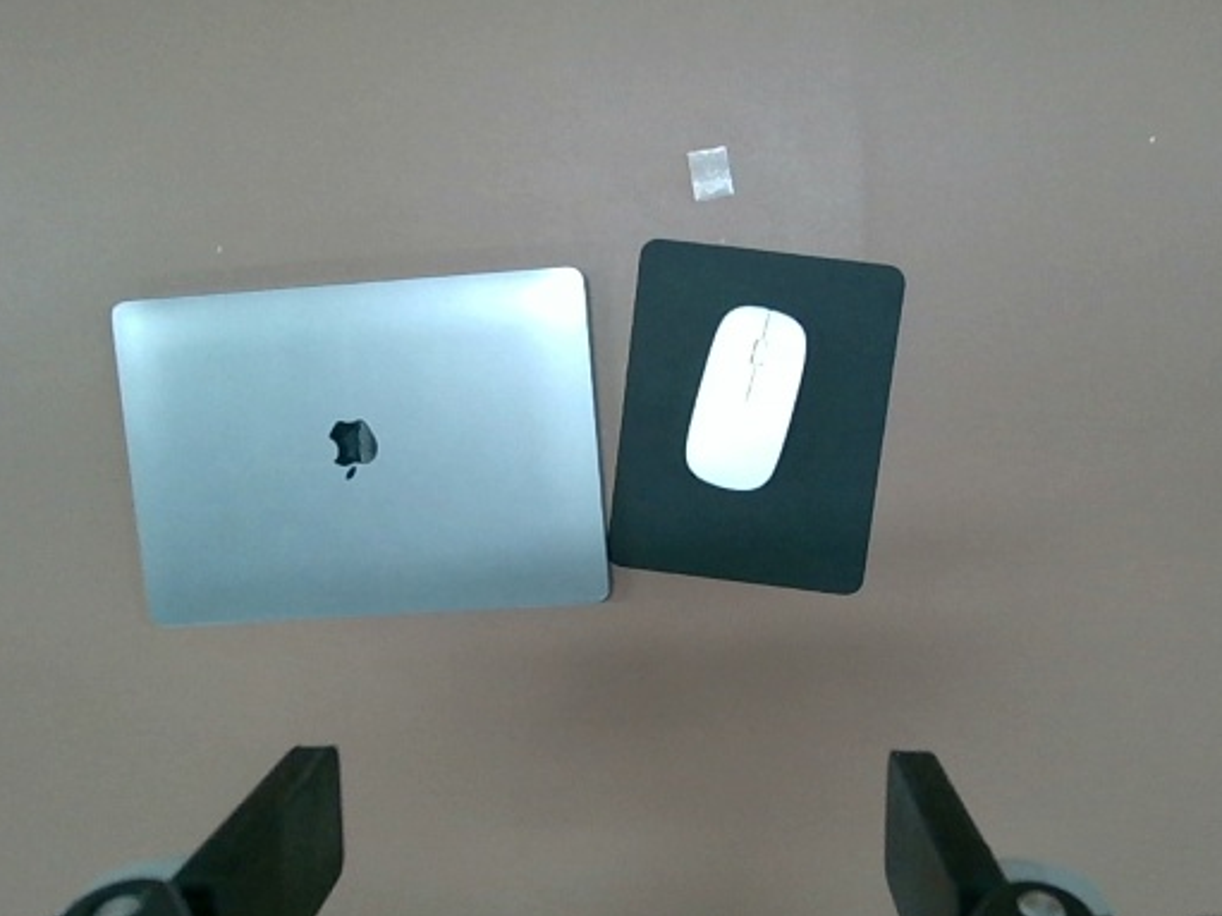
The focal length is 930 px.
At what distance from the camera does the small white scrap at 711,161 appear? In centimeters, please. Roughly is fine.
I'd estimate 57 cm.
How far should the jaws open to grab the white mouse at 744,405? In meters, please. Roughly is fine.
0.06 m wide.
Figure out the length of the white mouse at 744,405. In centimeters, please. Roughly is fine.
I'd guess 11 cm.
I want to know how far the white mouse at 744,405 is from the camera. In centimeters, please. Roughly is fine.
Somewhere near 57 cm.
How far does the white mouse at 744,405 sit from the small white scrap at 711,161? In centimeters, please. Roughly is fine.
roughly 15 cm
